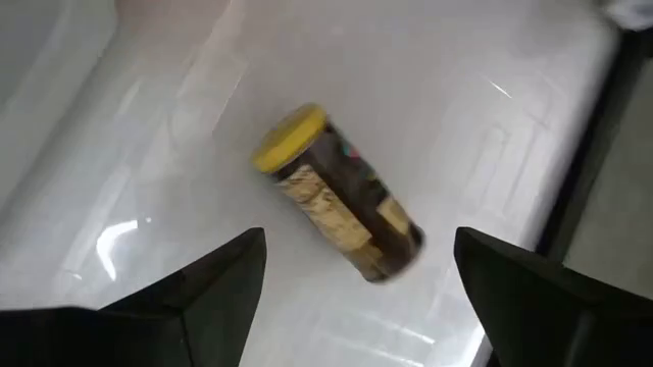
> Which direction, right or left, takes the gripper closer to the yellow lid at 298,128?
left
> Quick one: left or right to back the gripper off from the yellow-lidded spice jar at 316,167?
right
